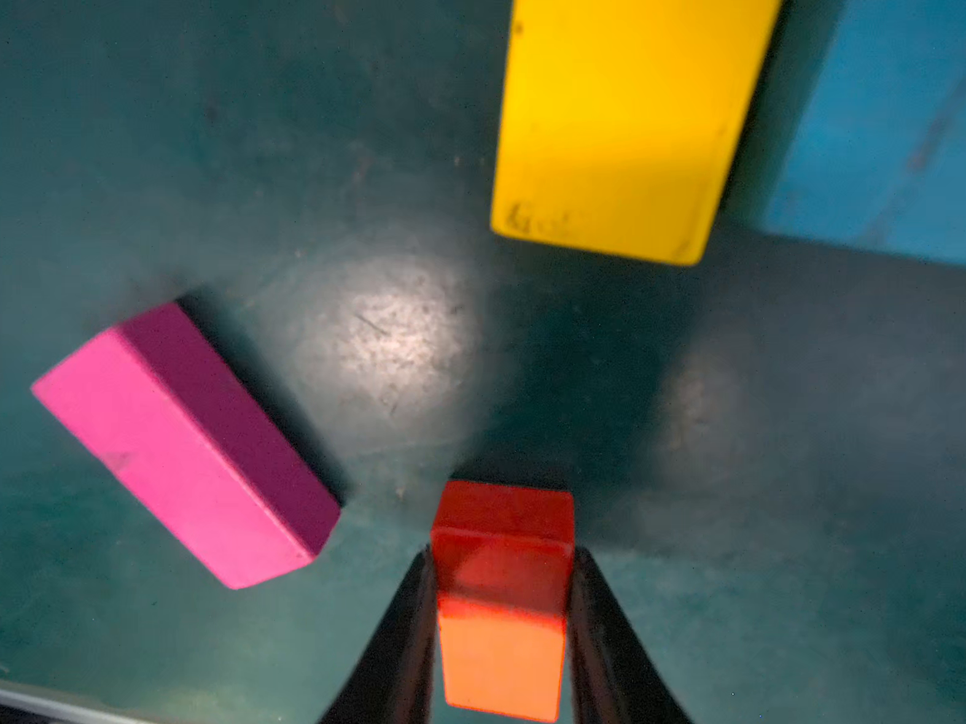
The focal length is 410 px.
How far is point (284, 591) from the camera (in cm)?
12.3
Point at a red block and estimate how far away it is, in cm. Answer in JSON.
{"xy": [500, 612], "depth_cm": 9.3}
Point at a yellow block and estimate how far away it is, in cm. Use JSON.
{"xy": [624, 127], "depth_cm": 5.4}
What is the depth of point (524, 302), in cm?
7.9
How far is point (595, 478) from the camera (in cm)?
9.3
